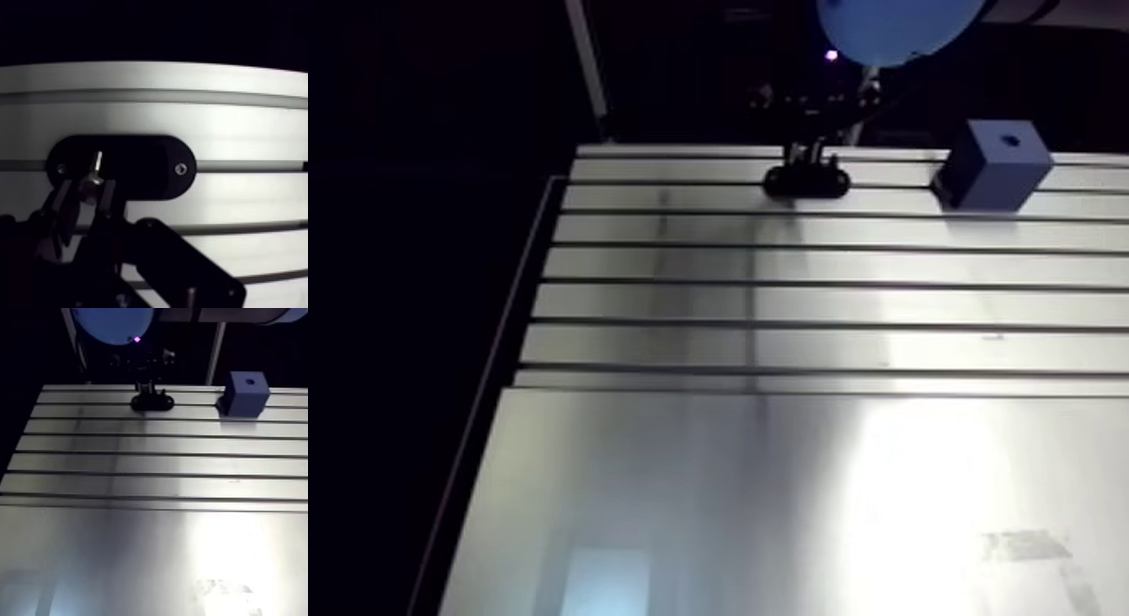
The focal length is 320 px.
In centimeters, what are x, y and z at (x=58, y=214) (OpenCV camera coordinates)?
(-4.3, 2.7, 13.7)

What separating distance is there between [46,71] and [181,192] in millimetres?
128

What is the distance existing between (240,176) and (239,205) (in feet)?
0.074

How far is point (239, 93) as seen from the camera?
22.0 centimetres

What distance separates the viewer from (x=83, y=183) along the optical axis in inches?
6.80

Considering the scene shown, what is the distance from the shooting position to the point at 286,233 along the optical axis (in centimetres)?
24.0

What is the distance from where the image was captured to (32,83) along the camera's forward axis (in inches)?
8.22

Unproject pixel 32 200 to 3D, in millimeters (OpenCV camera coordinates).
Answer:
(-91, 35, 224)

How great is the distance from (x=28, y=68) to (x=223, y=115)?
14.4cm

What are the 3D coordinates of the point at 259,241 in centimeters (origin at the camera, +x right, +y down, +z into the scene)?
(8.6, 7.1, 24.0)

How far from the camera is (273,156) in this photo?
0.227 m

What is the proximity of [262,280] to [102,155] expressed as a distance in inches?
6.97

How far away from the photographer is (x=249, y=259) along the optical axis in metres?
0.242

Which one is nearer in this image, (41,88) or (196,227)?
(41,88)

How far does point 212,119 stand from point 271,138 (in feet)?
0.160

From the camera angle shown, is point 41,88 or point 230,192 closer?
point 41,88

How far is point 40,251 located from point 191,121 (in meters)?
0.144

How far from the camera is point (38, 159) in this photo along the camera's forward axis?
0.717 ft

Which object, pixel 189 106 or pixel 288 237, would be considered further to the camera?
pixel 288 237

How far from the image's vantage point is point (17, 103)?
21.3 centimetres

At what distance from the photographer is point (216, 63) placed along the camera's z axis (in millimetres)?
215
